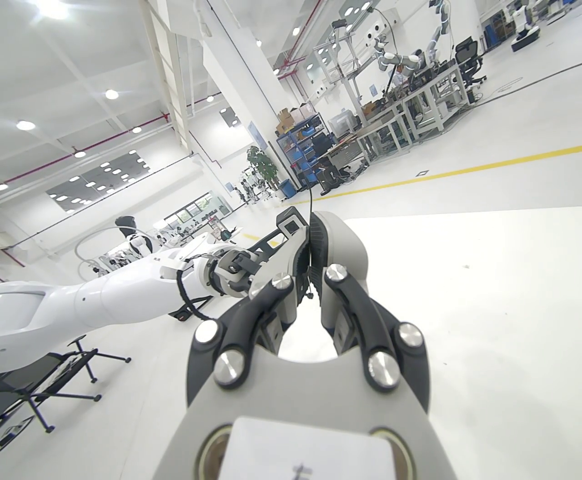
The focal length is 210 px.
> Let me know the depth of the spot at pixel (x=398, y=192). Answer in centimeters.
243.9 cm
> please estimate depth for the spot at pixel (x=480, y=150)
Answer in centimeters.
221.6 cm
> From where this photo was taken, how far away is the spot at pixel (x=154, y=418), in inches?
59.0 in
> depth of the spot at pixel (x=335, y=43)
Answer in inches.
151.4 in
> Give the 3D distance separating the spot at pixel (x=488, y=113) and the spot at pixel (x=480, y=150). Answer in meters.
1.241 m
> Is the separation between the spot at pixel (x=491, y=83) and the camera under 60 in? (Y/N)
N
